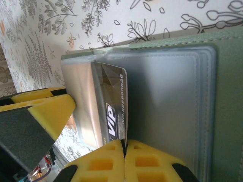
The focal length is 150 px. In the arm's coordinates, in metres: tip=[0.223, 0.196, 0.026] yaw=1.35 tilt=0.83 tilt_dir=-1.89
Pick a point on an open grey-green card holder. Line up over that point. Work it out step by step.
Open grey-green card holder: pixel (170, 95)
Spot straight below the gripper: (137, 138)
Offset right in the picture ≈ 0.021 m
Offset up in the picture ≈ 0.039 m
Picture right, in the arm's axes = (cos(yaw), sin(yaw)) = (cos(1.35), sin(1.35)) = (0.219, 0.976)
Picture up, in the arm's axes = (-sin(yaw), cos(yaw)) = (-0.976, 0.219)
Move = offset right * picture right + offset up * picture up = 0.021 * (0.219, 0.976) + 0.039 * (-0.976, 0.219) = (-0.033, 0.029) m
Target = tip + move = (0.223, 0.196) + (-0.033, 0.029) = (0.190, 0.225) m
Distance to move = sqrt((-0.033)^2 + 0.029^2) = 0.044 m
Lined up already (within 0.02 m)? 0.044 >= 0.02, so no
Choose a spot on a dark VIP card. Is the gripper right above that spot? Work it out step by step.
Dark VIP card: pixel (112, 102)
Spot straight below the gripper: (137, 138)
Offset right in the picture ≈ -0.018 m
Offset up in the picture ≈ 0.023 m
Picture right, in the arm's axes = (cos(yaw), sin(yaw)) = (cos(1.35), sin(1.35)) = (0.219, 0.976)
Picture up, in the arm's axes = (-sin(yaw), cos(yaw)) = (-0.976, 0.219)
Move = offset right * picture right + offset up * picture up = -0.018 * (0.219, 0.976) + 0.023 * (-0.976, 0.219) = (-0.026, -0.013) m
Target = tip + move = (0.223, 0.196) + (-0.026, -0.013) = (0.197, 0.183) m
Distance to move = sqrt((-0.026)^2 + (-0.013)^2) = 0.029 m
Lined up (within 0.02 m)? 0.029 >= 0.02, so no
